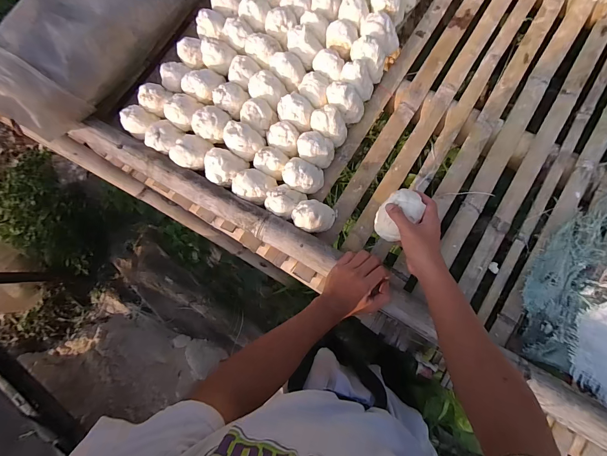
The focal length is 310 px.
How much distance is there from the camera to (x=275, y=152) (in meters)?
0.668

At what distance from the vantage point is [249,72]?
0.689 metres

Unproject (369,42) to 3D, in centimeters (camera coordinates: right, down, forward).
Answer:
(14.0, -39.4, 66.2)

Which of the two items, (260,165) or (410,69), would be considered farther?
(410,69)

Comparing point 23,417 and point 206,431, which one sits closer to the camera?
point 206,431

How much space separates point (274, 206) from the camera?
24.49 inches

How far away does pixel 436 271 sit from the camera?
474mm

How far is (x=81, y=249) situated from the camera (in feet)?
4.235

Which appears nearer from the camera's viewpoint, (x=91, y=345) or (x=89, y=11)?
(x=89, y=11)

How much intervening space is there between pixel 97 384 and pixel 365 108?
1.398m

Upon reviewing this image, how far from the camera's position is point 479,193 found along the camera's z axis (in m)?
0.684

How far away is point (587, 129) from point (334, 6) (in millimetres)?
632

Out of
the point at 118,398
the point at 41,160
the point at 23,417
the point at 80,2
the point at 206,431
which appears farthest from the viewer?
the point at 41,160

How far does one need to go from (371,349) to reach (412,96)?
3.102 feet

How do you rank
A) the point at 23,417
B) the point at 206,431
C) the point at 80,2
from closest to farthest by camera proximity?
1. the point at 206,431
2. the point at 80,2
3. the point at 23,417

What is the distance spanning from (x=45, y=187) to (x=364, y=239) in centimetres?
146.5

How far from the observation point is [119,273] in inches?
55.36

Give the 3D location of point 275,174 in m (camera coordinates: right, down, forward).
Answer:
(-0.059, -0.112, 0.656)

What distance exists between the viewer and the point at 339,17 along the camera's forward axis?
71.4cm

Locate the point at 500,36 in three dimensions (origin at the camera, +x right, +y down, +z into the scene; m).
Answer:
(0.474, -0.461, 0.751)

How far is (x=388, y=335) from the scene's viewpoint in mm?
633

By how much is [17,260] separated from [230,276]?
921 millimetres

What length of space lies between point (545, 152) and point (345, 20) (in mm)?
538
